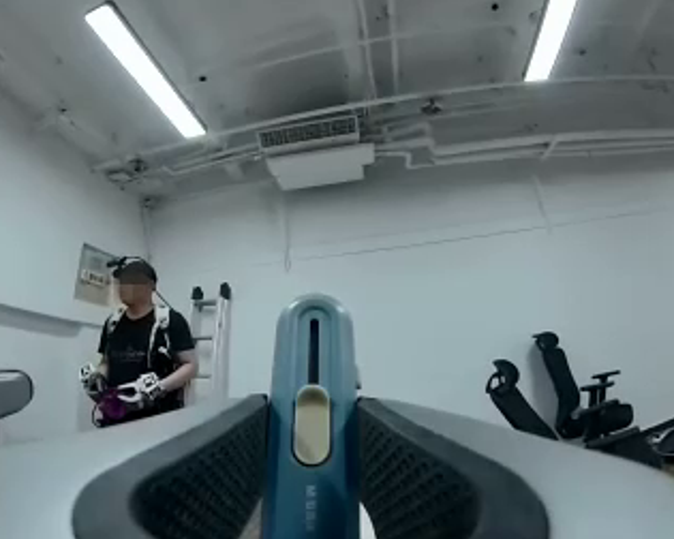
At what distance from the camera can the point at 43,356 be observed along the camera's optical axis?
1883 mm

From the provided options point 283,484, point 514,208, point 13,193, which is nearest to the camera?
point 283,484

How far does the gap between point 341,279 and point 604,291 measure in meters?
2.075

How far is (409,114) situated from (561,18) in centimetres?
119.9

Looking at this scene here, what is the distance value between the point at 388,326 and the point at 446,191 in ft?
3.973

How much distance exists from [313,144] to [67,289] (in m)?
2.267

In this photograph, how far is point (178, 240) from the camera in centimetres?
285.4

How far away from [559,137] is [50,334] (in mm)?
4254

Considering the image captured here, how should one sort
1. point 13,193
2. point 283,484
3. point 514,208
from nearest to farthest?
1. point 283,484
2. point 13,193
3. point 514,208

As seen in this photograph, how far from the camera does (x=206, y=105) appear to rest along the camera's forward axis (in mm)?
2104

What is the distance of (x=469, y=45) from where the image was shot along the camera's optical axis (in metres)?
1.837

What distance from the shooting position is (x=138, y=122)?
2.149 metres

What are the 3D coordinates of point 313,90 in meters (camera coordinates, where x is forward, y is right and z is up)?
(2.140, -0.156, 1.281)

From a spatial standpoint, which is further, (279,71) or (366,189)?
(366,189)

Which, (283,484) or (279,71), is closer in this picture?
(283,484)

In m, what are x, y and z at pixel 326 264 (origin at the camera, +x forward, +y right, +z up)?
(2.562, -0.084, 0.041)

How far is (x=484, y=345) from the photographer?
222.6cm

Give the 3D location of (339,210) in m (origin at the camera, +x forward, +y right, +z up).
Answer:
(2.699, 0.020, 0.492)

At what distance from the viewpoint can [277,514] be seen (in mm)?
88

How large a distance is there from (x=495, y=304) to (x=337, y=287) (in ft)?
3.891

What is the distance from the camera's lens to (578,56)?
1.879 metres

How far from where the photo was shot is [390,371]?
2256 mm

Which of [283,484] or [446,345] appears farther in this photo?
[446,345]
